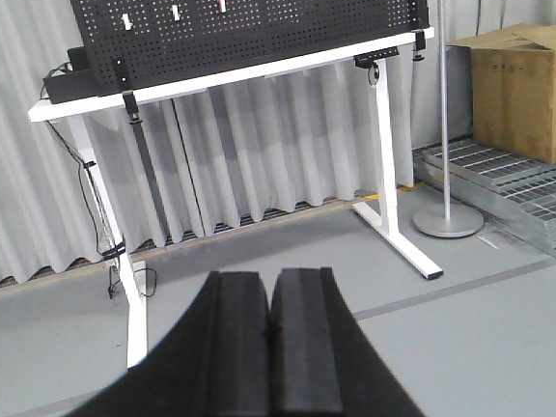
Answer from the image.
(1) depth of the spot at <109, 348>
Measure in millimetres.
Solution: I'd estimate 1633 millimetres.
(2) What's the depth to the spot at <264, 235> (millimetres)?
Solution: I'd estimate 2196 millimetres.
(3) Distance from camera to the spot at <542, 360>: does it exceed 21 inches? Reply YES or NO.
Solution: YES.
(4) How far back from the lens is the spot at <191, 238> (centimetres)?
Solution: About 221 centimetres from the camera.
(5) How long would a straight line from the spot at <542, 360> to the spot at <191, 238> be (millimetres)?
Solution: Close to 1451 millimetres.
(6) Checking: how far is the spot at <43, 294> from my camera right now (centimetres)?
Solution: Maybe 203 centimetres.
